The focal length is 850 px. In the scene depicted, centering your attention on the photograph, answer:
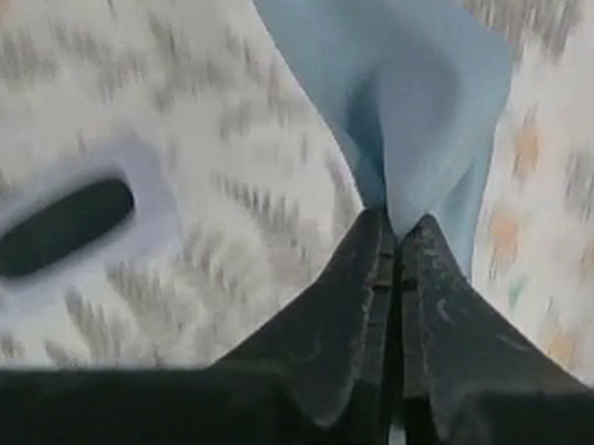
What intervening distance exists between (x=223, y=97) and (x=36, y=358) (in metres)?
0.11

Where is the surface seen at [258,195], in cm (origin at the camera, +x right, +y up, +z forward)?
(-1.3, 1.1, 32.1)

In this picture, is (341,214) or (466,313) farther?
(341,214)

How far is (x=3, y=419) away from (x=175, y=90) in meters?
0.28

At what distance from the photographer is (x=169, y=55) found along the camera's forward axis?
1.006 feet

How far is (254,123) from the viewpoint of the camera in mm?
315

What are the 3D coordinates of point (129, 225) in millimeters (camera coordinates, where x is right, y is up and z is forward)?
(-55, 0, 295)

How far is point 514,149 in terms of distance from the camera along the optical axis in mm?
334

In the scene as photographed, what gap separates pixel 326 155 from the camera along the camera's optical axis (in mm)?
322

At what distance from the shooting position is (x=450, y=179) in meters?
0.14

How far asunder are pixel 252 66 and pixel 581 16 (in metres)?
0.14

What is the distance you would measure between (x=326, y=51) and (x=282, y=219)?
183mm

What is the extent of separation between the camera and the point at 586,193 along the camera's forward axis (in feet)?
1.12

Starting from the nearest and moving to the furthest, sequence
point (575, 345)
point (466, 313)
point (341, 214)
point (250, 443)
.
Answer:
point (250, 443), point (466, 313), point (341, 214), point (575, 345)

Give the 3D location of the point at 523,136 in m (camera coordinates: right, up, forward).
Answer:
(0.091, 0.034, 0.333)

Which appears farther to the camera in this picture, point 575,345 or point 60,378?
point 575,345

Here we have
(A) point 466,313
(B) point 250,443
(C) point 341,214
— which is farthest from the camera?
(C) point 341,214

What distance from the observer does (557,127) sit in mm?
335

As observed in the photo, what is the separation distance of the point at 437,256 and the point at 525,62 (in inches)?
9.06

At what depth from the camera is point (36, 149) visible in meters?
0.30

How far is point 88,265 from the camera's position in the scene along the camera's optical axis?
12.03 inches
